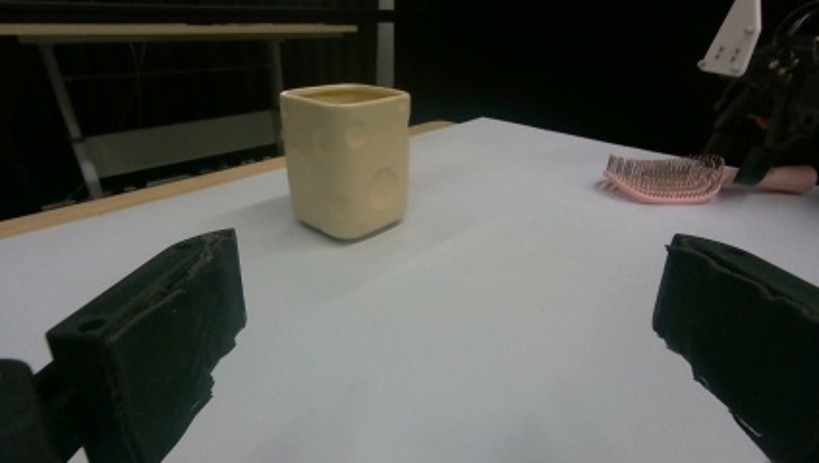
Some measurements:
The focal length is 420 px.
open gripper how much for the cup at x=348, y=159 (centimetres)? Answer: 9.7cm
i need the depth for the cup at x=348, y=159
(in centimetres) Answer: 30.1cm
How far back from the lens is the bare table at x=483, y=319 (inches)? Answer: 10.2in
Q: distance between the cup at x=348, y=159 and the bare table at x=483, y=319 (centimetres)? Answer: 14.5cm
